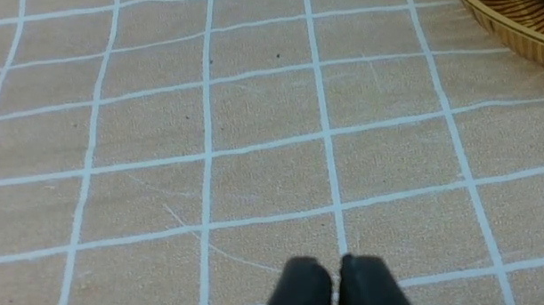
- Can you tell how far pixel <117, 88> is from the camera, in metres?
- It's 0.353 m away.
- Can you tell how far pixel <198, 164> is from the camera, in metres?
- It's 0.311 m away.
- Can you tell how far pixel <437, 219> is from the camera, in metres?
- It's 0.273 m away.
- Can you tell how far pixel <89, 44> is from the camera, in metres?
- It's 0.381 m away.
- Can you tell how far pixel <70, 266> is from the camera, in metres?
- It's 0.284 m away.
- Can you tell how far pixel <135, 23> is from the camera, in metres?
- It's 0.388 m away.
